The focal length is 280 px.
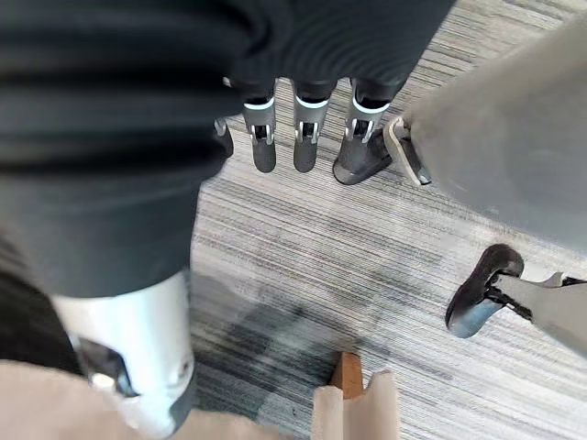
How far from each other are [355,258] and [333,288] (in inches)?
3.12

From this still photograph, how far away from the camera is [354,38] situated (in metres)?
0.06

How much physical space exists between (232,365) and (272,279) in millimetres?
228

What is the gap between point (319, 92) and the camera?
124mm

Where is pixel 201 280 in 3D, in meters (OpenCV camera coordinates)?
(-0.191, 0.111, 0.622)

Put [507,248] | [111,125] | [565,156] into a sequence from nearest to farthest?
[111,125]
[565,156]
[507,248]

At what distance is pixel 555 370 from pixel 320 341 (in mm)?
468

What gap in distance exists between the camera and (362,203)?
551 millimetres

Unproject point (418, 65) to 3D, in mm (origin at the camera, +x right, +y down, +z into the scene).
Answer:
(248, -310, 517)

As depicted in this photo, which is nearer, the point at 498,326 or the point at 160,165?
the point at 160,165

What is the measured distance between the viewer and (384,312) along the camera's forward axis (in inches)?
22.57

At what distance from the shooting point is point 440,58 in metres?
0.51

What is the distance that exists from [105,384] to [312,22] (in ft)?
0.32

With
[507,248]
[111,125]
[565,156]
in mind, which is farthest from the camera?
[507,248]

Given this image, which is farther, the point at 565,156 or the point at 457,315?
the point at 457,315

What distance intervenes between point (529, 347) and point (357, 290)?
0.35 m

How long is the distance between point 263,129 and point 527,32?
639 mm

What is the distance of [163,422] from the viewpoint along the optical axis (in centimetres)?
8.1

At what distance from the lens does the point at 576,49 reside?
120 millimetres

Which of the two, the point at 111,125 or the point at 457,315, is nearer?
the point at 111,125

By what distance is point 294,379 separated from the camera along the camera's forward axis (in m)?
0.62

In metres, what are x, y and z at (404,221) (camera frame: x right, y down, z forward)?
(0.232, -0.019, 0.544)

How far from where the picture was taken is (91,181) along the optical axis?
48mm
